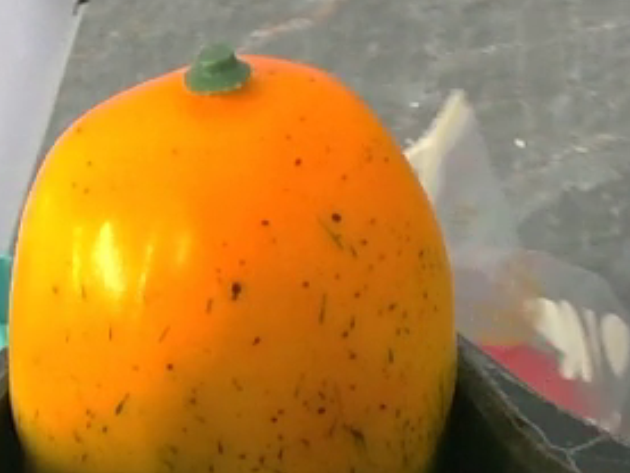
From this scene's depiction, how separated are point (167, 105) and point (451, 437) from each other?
0.061 m

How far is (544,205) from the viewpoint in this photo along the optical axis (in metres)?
0.472

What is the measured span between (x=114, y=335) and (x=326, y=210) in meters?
0.026

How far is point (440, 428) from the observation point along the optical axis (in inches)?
4.36

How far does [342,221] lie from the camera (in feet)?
0.314

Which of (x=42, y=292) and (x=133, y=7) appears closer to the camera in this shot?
(x=42, y=292)

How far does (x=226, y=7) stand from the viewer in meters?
0.696

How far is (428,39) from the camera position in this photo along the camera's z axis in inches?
22.03

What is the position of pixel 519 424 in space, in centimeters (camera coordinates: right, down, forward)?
(2.3, 2.1, 10.2)

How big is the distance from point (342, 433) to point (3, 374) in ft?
0.161

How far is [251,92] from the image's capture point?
0.100 m

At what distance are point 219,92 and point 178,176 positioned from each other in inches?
0.49

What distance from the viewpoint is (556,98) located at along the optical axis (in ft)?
1.608

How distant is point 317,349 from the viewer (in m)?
0.093

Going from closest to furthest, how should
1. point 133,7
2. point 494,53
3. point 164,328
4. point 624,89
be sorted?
point 164,328 < point 624,89 < point 494,53 < point 133,7

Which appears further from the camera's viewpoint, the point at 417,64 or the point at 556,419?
the point at 417,64

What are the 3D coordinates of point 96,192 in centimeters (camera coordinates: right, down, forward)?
(-2.3, -0.5, 9.4)

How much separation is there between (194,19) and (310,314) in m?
0.656

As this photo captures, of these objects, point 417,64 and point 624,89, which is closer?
point 624,89

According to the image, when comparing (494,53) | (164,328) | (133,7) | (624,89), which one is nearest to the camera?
(164,328)

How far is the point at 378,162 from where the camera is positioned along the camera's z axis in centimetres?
10.2

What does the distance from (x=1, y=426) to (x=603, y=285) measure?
14.46 inches

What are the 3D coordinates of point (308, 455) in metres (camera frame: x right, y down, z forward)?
(-0.001, 0.023, 0.095)
